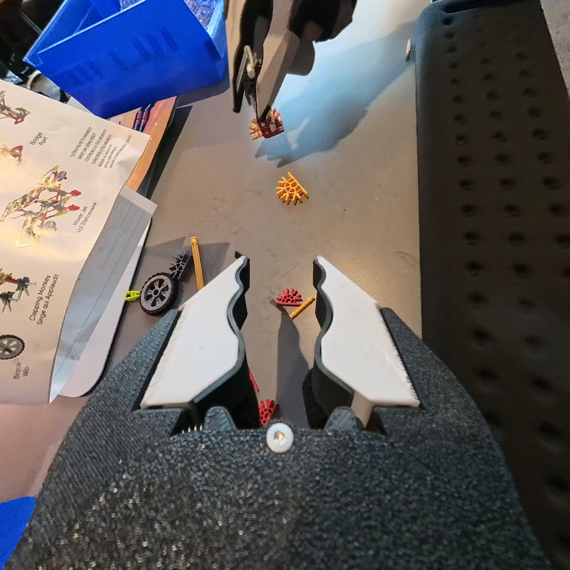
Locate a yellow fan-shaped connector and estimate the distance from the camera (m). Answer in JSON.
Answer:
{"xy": [291, 188], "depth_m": 0.240}

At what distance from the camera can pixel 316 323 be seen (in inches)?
7.59

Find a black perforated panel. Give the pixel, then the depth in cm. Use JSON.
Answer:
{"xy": [493, 216], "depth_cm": 15.8}

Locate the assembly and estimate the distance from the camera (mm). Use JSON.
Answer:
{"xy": [268, 125], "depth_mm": 246}

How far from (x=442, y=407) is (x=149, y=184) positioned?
37.4cm

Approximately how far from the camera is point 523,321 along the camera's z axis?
5.28 inches

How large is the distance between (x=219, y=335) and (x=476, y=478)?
73mm

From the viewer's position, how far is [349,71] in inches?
11.05

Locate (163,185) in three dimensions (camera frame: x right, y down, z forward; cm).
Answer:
(-16.1, -13.1, 31.7)

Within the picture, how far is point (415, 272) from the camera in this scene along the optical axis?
0.599ft

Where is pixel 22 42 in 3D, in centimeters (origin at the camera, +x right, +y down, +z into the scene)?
(-196.0, -181.2, 178.5)

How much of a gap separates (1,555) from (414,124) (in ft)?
1.514

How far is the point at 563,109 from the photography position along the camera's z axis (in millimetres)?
170

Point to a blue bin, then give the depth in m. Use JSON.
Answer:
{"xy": [129, 52], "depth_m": 0.329}

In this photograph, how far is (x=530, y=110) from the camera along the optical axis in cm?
17.8

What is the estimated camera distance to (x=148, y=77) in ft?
1.184

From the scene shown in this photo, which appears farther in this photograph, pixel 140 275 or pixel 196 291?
pixel 140 275

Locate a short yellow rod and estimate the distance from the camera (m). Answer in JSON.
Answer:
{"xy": [302, 307], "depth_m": 0.197}

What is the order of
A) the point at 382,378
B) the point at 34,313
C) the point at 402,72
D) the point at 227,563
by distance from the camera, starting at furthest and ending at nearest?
the point at 402,72 → the point at 34,313 → the point at 382,378 → the point at 227,563

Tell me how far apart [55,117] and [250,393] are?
0.746 feet

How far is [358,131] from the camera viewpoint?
0.808ft
